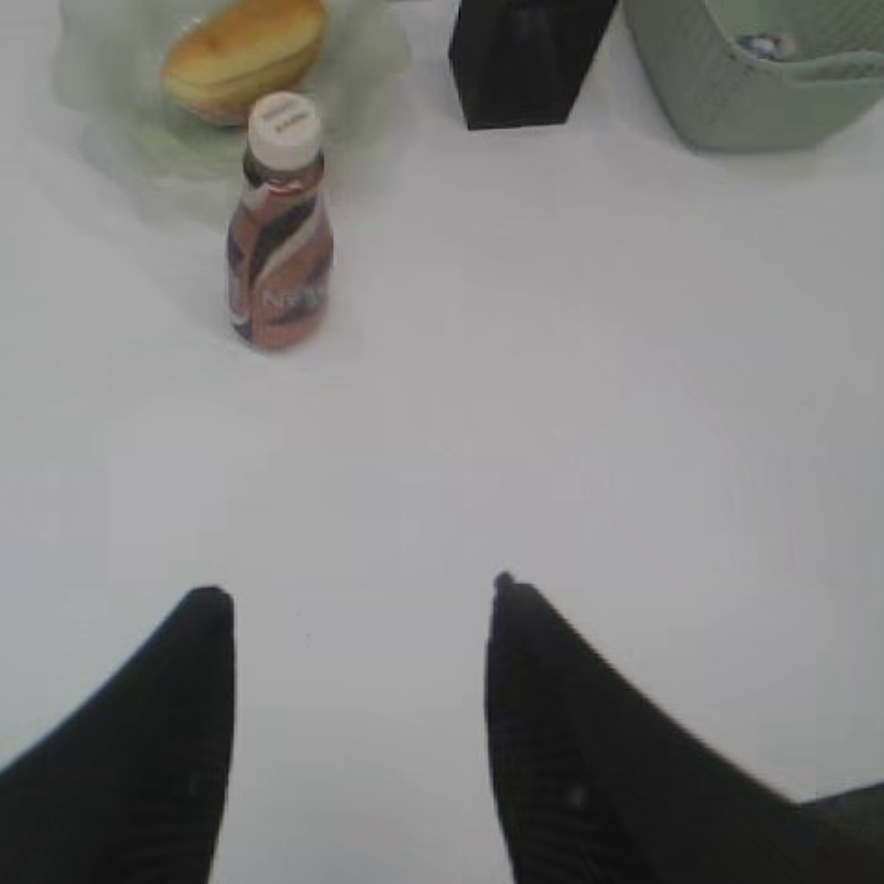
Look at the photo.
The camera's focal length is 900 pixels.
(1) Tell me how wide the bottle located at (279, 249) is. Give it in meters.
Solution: The bottle located at (279, 249): about 0.050m.
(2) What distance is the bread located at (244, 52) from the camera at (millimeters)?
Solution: About 536mm from the camera.
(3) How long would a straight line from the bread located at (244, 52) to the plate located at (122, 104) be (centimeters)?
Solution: About 9.5cm.
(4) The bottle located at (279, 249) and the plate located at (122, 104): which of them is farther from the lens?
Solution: The plate.
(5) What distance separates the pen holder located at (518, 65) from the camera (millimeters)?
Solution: Around 571mm.
